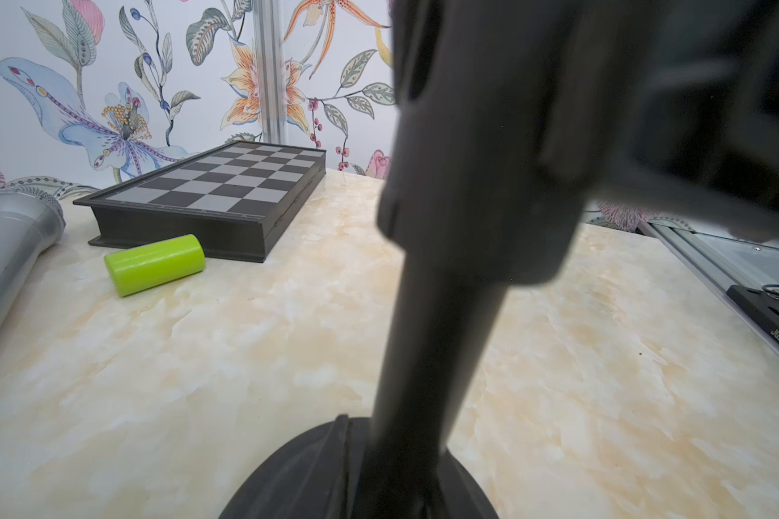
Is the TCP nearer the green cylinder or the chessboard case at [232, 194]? The green cylinder.
